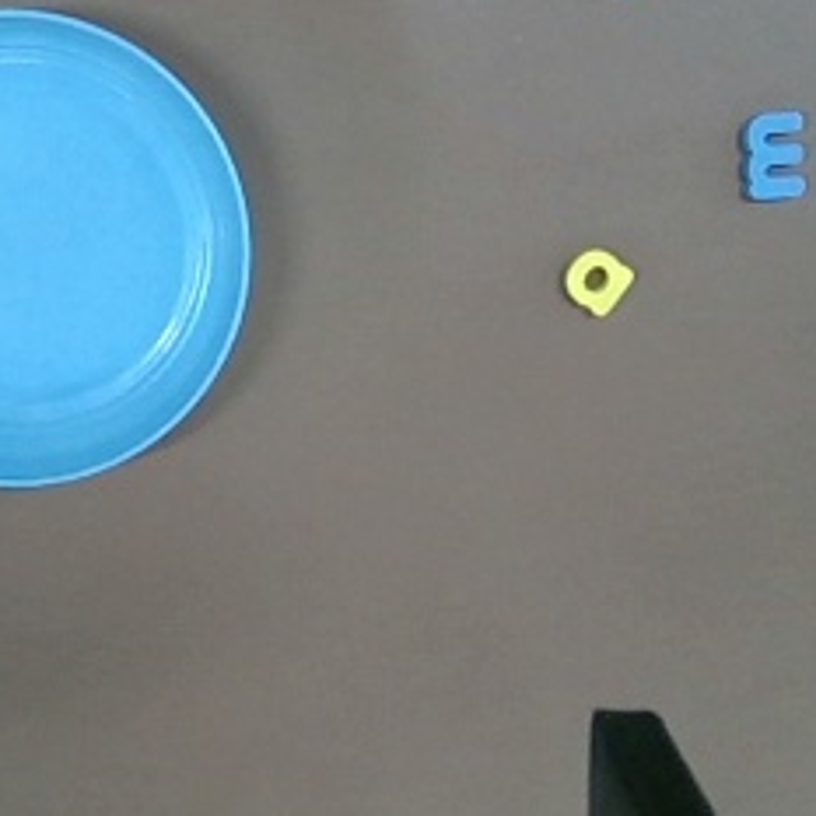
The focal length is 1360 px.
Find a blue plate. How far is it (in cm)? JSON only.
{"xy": [8, 211], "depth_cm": 57.6}
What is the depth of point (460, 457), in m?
0.593
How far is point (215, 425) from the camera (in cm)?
59.1
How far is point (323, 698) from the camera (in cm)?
60.4
